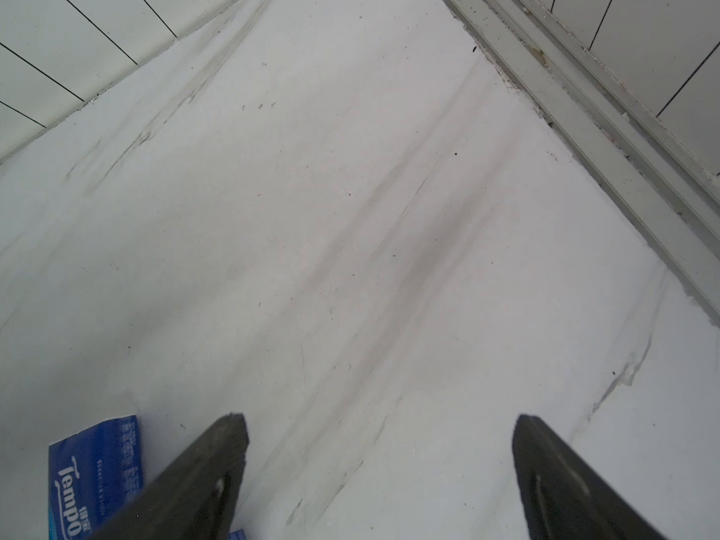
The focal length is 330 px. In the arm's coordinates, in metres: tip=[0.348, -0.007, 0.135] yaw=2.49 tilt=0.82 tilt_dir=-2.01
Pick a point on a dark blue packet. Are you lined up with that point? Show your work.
Dark blue packet: at (94, 463)
Spot straight below the gripper: (421, 399)
Gap right in the picture: about -0.208 m
Gap up in the picture: about -0.039 m
Picture right, in the arm's axes = (cos(yaw), sin(yaw)) = (cos(2.49), sin(2.49)) = (-0.795, 0.606)
Picture up, in the arm's axes = (-sin(yaw), cos(yaw)) = (-0.606, -0.795)
Move = gap right * picture right + gap up * picture up = -0.208 * (-0.795, 0.606) + (-0.039) * (-0.606, -0.795) = (0.189, -0.095) m
Target = tip + move = (0.348, -0.007) + (0.189, -0.095) = (0.537, -0.102) m
Distance to move = sqrt(0.189^2 + (-0.095)^2) = 0.212 m
Lined up (within 0.02 m)? 0.212 >= 0.02, so no
